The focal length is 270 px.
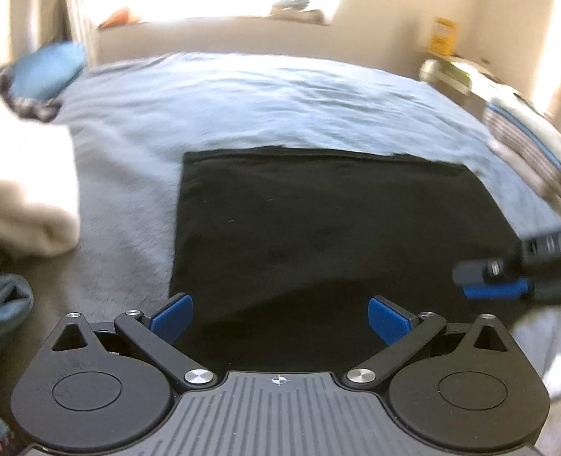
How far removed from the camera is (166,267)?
0.211 metres

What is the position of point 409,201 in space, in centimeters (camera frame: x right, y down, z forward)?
(15.6, -3.3, 30.6)

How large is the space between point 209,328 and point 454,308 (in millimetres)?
213

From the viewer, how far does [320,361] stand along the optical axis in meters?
0.173

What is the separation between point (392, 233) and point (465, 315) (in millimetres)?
113

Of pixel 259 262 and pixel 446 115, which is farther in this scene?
pixel 446 115

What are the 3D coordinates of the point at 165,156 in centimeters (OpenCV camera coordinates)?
(-14.5, -9.1, 31.9)

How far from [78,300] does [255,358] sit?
154 millimetres

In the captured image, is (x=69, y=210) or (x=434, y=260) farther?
(x=434, y=260)

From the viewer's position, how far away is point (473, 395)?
0.149 feet

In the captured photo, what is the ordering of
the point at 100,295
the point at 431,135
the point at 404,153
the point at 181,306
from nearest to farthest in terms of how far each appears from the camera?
the point at 181,306
the point at 100,295
the point at 404,153
the point at 431,135

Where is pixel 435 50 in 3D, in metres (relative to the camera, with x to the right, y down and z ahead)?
(1.014, -1.171, 1.310)

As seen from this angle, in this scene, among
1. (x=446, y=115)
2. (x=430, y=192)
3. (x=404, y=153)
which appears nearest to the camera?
(x=430, y=192)

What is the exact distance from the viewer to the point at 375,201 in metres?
0.296

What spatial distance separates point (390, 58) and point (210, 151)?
176.4 centimetres

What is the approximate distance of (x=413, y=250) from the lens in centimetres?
25.1

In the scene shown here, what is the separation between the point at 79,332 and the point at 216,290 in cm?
12.8

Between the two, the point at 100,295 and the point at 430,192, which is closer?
the point at 100,295

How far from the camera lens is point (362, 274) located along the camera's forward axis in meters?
0.225

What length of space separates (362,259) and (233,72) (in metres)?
0.617

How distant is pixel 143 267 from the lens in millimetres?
208

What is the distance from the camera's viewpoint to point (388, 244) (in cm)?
25.2

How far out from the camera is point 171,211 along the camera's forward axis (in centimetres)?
25.4
